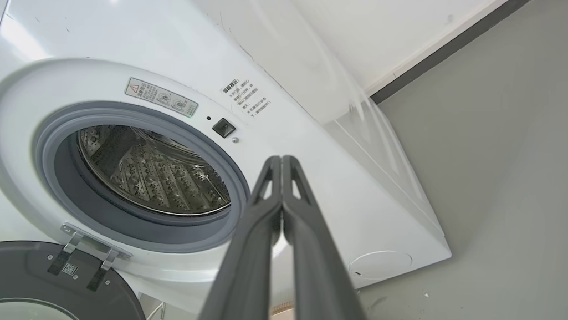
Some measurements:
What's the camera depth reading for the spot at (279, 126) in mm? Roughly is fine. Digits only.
323

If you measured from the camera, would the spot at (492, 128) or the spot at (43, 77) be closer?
spot at (43, 77)

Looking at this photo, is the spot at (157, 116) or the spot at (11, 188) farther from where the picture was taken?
spot at (11, 188)

